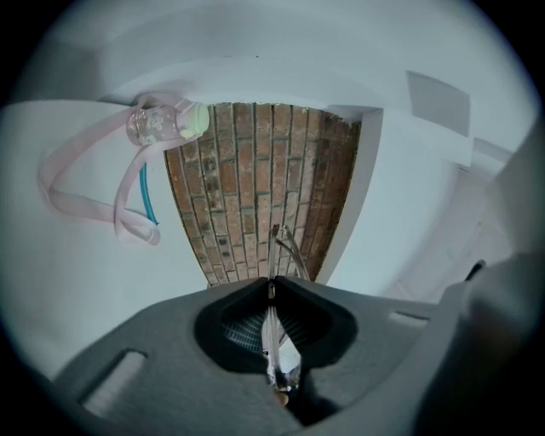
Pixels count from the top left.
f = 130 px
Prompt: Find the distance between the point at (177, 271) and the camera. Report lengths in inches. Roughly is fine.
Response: Approx. 15 in.

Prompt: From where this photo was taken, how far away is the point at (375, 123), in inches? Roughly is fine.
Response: Approx. 12 in.

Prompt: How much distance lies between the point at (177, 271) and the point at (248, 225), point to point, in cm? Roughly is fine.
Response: Approx. 33 cm.

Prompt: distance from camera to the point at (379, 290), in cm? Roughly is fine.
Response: Approx. 104 cm.

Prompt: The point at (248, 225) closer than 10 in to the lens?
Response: No.

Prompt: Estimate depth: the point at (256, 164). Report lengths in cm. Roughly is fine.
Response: Approx. 43 cm.

